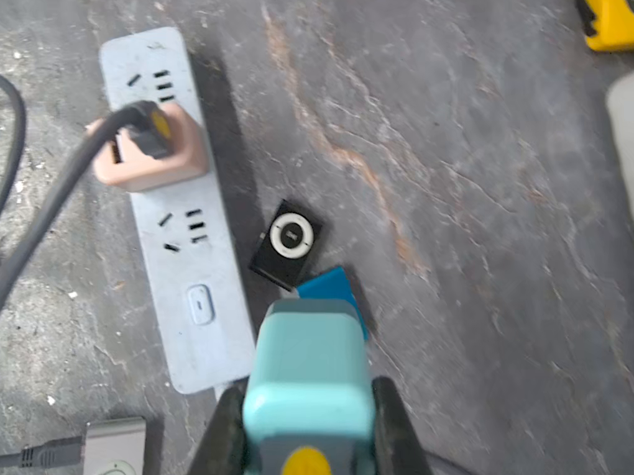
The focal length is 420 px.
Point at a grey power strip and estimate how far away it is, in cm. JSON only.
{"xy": [200, 302], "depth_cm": 20.8}
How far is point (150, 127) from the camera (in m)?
0.139
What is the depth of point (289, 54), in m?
0.252
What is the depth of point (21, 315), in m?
0.229
